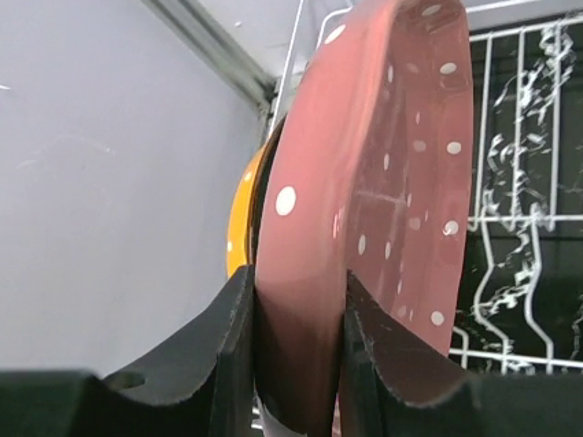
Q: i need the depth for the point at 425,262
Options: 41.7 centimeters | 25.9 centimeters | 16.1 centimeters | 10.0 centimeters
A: 25.9 centimeters
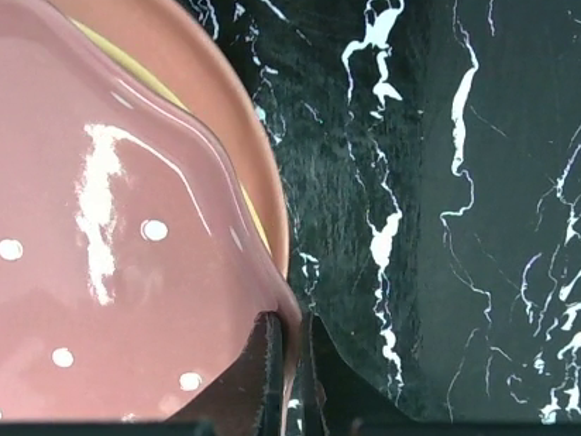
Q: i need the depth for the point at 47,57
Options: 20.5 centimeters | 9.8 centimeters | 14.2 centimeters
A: 14.2 centimeters
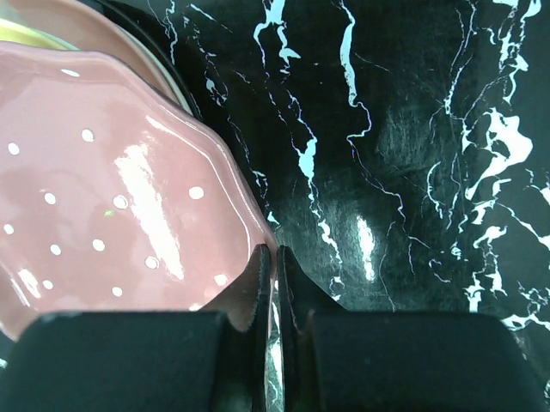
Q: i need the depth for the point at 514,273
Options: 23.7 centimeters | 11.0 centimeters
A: 23.7 centimeters
